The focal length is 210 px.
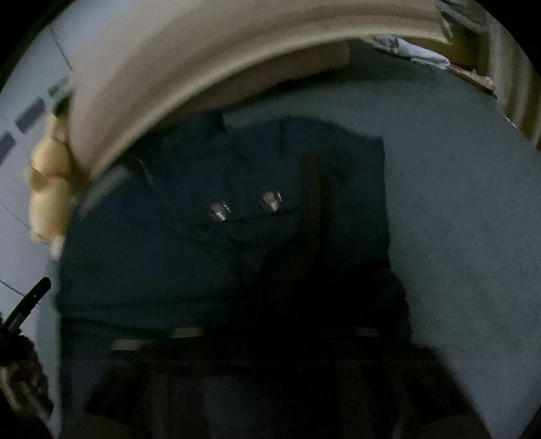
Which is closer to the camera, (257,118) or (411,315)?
(411,315)

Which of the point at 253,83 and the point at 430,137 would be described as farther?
the point at 253,83

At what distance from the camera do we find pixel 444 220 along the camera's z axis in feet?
0.401

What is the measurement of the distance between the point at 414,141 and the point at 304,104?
164 mm

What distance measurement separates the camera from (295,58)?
246 mm

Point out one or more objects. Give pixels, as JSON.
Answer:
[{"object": "blue bed", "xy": [456, 220]}]

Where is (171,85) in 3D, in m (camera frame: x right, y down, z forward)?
(-0.176, -0.257, 0.252)

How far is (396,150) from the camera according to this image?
16.9cm

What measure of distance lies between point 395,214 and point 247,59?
11.16 inches

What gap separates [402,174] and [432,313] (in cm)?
11.9

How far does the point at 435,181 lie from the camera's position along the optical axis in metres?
0.140

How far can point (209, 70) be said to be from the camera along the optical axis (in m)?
0.227

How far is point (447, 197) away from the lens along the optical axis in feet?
0.426

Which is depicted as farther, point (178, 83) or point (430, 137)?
point (178, 83)

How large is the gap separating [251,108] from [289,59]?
111 millimetres

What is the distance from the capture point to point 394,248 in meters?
0.126

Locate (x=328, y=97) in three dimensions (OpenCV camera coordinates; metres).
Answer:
(0.082, -0.209, 0.253)

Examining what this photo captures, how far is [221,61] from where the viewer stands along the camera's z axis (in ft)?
0.705
